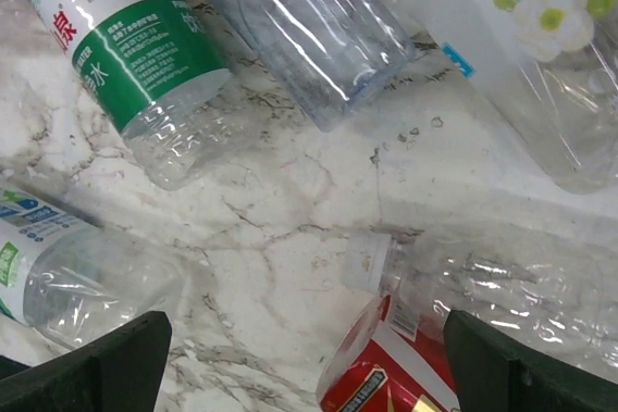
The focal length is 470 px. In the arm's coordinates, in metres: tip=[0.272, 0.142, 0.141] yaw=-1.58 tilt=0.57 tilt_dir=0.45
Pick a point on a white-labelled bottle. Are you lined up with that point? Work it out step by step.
White-labelled bottle: at (63, 274)
Going straight down, the gripper lands at: (373, 213)
Offset right in the image ≈ -0.166 m
Offset up in the image ≈ -0.033 m
Image right, in the arm's axes = (cos(yaw), sin(yaw)) = (cos(-1.58), sin(-1.58)) = (-0.009, -1.000)
Image up, in the arm's axes = (-sin(yaw), cos(yaw)) = (1.000, -0.009)
Move = offset right × image right + offset up × image up = -0.166 × (-0.009, -1.000) + (-0.033) × (1.000, -0.009) = (-0.032, 0.166) m
Goal = tip + move = (0.272, 0.142) + (-0.032, 0.166) = (0.240, 0.308) m
Length of the move = √((-0.032)² + 0.166²) = 0.169 m
Lined up (within 0.02 m)? 0.169 ≥ 0.02, so no
